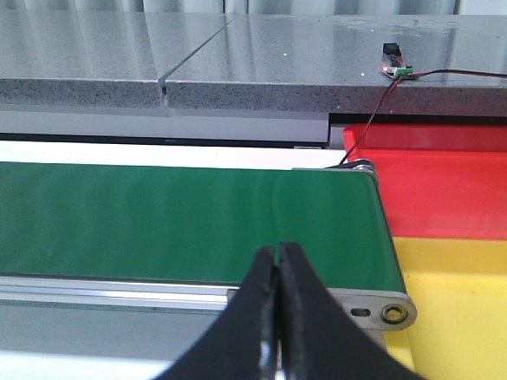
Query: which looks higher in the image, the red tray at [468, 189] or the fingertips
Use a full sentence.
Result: In the image, the red tray at [468, 189] appears higher than the fingertips.
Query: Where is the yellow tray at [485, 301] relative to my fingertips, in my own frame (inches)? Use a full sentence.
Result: To land the fingertips on the yellow tray at [485, 301], translate the gripper 6.4in to the right, 6.0in down and 7.2in forward.
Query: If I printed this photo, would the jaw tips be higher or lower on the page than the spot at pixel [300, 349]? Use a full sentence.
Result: In the photo, the jaw tips appear higher than the spot at pixel [300, 349].
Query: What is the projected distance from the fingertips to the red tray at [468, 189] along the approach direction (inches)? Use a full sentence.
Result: In the gripper's forward direction, the gap from the tips to the red tray at [468, 189] measures 14.1in.
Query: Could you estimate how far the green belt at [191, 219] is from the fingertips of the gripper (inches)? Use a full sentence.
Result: From the end effector fingertips to the green belt at [191, 219] it is 8.7in.
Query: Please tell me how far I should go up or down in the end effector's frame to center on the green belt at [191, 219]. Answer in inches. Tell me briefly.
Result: Move the gripper 3.4in down.
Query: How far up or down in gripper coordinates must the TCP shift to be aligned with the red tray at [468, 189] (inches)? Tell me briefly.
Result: Shift 5.3in down.
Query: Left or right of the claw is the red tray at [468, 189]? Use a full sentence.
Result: Compared with the jaws, the red tray at [468, 189] is off to the right.
